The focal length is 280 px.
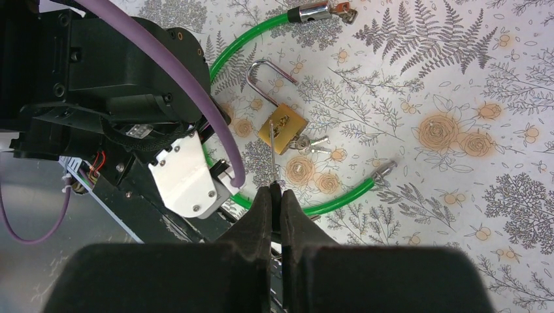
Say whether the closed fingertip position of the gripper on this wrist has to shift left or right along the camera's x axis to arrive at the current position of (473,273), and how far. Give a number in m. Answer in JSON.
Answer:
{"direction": "right", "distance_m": 0.023}

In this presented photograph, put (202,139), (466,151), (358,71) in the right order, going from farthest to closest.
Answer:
(358,71)
(466,151)
(202,139)

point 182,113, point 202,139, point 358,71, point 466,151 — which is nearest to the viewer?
point 182,113

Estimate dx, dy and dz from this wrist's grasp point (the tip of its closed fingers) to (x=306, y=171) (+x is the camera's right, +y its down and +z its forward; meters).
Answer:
(0.036, -0.002, 0.226)

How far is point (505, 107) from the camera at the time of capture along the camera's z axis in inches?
12.00

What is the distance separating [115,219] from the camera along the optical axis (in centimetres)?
48.0

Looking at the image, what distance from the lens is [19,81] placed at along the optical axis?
5.92 inches

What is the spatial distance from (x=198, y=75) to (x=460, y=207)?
11.96 inches

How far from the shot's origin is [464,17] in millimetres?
327

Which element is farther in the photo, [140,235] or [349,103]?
[140,235]

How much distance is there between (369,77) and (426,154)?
118 millimetres

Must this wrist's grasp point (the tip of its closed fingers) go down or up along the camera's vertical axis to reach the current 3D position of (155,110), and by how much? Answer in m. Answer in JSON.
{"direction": "up", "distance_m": 0.048}

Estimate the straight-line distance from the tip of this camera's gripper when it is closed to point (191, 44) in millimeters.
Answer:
104

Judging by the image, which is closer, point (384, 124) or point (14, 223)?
point (384, 124)

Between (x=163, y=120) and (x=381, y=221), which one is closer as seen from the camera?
(x=163, y=120)

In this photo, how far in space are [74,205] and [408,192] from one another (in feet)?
1.865

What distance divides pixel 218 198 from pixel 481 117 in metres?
0.297

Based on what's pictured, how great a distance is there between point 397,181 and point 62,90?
1.060 feet

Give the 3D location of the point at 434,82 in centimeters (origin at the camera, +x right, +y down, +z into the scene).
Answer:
(18.3, -9.2, 33.2)

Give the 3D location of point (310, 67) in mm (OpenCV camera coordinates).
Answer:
(43, -127, 388)

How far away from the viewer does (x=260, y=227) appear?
0.091 metres

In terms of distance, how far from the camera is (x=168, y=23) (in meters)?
0.486

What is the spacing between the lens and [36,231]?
55.3 centimetres

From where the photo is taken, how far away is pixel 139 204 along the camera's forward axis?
0.464m

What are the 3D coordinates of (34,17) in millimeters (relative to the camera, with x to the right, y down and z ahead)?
(-134, -78, 153)

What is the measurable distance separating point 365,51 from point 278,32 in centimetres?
13.0

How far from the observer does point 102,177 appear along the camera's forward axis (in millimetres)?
500
